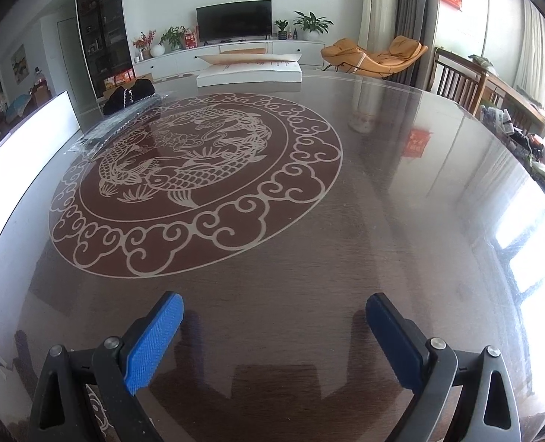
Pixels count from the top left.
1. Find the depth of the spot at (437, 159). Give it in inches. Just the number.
8.5
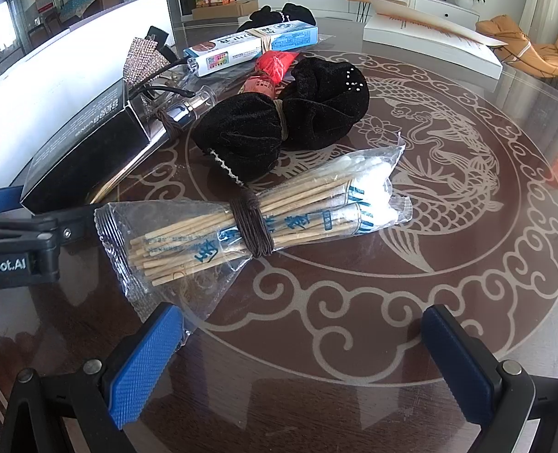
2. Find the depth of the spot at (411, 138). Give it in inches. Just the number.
7.1
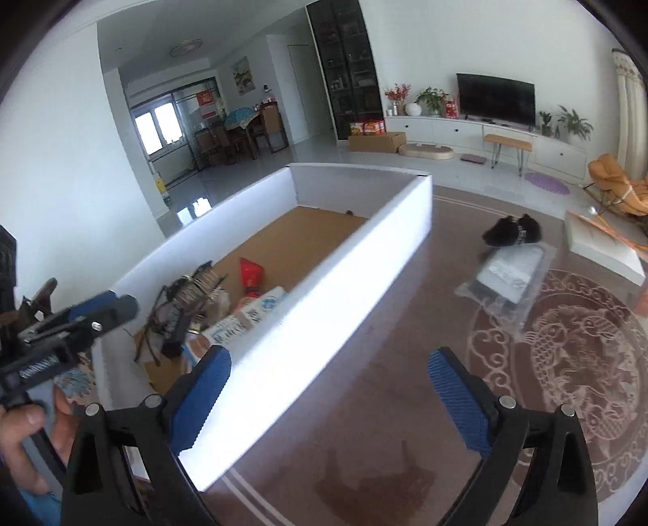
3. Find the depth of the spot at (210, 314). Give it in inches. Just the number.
10.9
